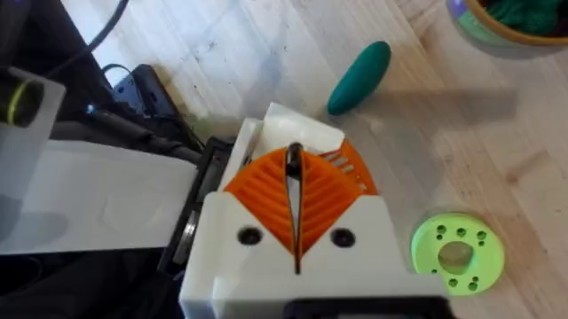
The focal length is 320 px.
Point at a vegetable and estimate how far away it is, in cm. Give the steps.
Pixel: (359, 76)
Edge pixels: (336, 114), (387, 42)
Span in pixels = √((387 − 336)² + (114 − 42)²) = 88 px
Actual span ≈ 8.8 cm
Depth = focal length × actual span / span in pixels = 320 × 8.8 / 88 = 32.0 cm
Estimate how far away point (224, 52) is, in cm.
39.8
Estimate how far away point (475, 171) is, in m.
0.337
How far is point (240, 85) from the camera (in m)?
0.398
